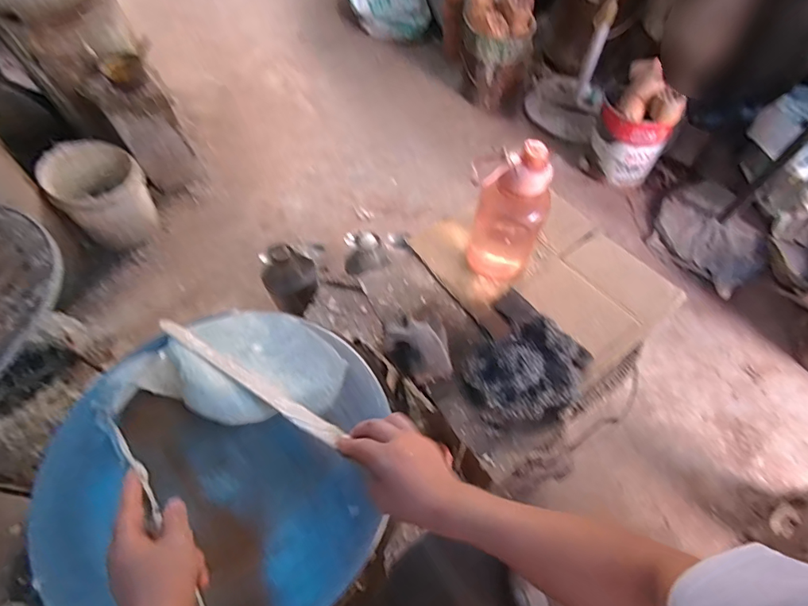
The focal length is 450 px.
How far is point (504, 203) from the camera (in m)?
0.647
